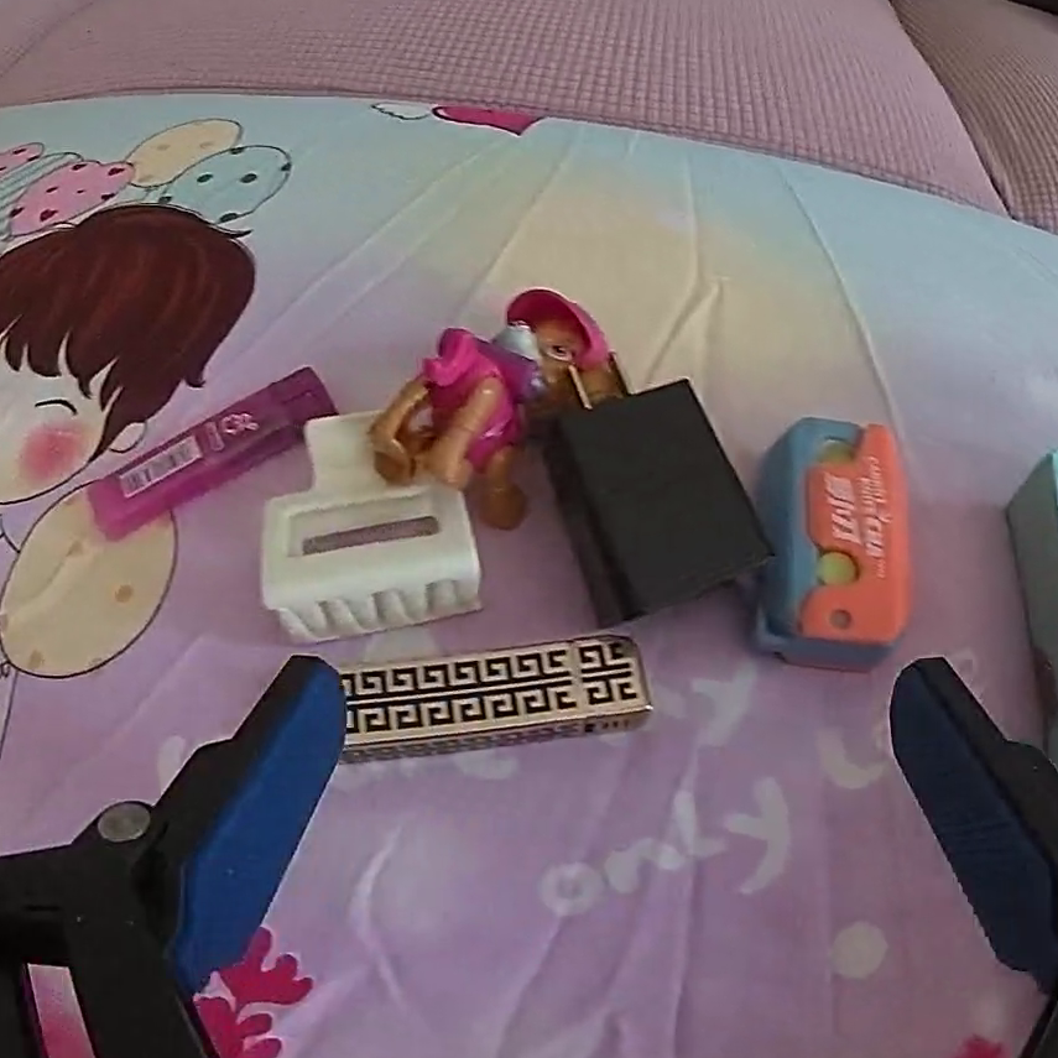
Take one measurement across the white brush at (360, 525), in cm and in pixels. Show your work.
Physical size ≈ 5.5 cm
Edges: (342, 414), (379, 632)
Size in the image = sqrt((379 - 342)^2 + (632 - 414)^2) = 221 px
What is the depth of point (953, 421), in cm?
24.3
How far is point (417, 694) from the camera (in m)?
0.165
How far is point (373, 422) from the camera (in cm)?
16.9
